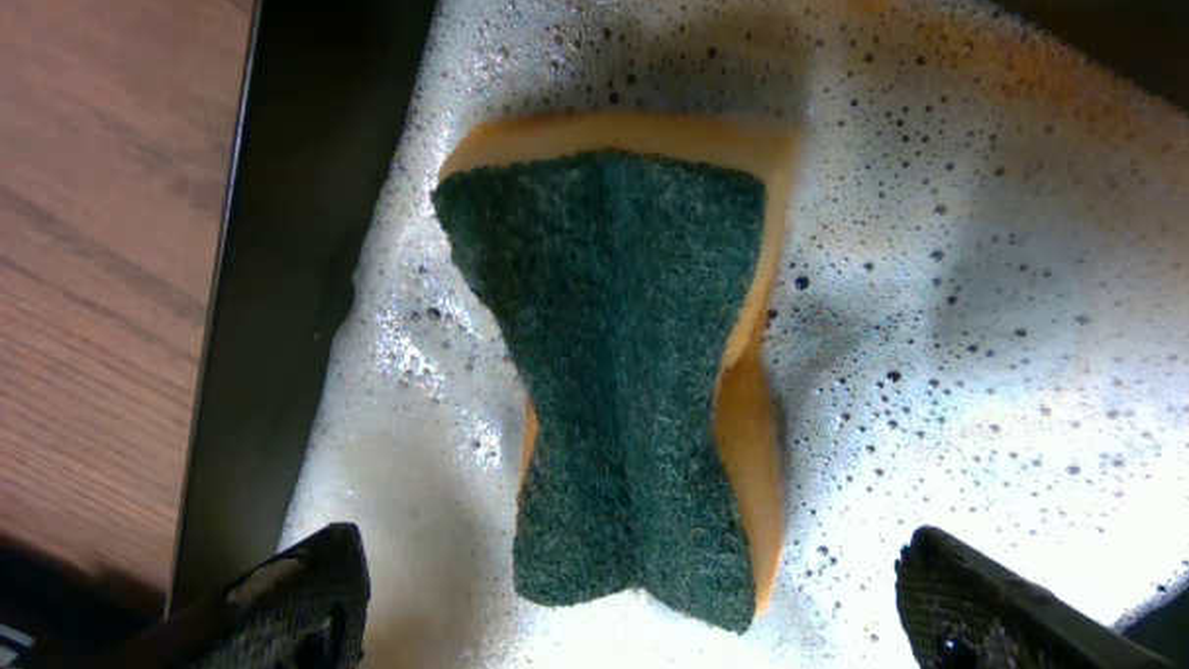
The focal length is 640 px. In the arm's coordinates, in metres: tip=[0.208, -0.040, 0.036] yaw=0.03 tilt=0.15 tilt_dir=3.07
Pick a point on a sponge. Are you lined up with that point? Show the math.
Sponge: pixel (628, 373)
Going straight down, the gripper lands at: (639, 492)
Gap right in the picture ≈ -0.002 m
Gap up in the picture ≈ 0.023 m
Picture right, in the arm's axes = (cos(yaw), sin(yaw)) = (cos(0.03), sin(0.03)) = (1.000, 0.030)
Picture up, in the arm's axes = (-sin(yaw), cos(yaw)) = (-0.030, 1.000)
Move = gap right · picture right + gap up · picture up = -0.002 · (1.000, 0.030) + 0.023 · (-0.030, 1.000) = (-0.003, 0.023) m
Target = tip + move = (0.208, -0.040) + (-0.003, 0.023) = (0.205, -0.017) m
Distance to move = √((-0.003)² + 0.023²) = 0.023 m
Lined up (within 0.02 m)? 0.023 ≥ 0.02, so no
